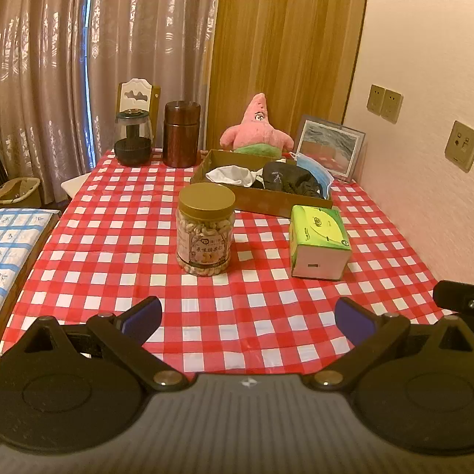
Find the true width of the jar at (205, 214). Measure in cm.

approximately 9.1 cm

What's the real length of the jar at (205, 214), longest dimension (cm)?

approximately 16.2 cm

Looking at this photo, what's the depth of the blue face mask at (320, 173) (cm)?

approximately 68.8 cm

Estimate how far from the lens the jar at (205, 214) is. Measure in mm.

approximately 408 mm

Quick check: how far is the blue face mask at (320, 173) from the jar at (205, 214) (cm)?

approximately 39.8 cm

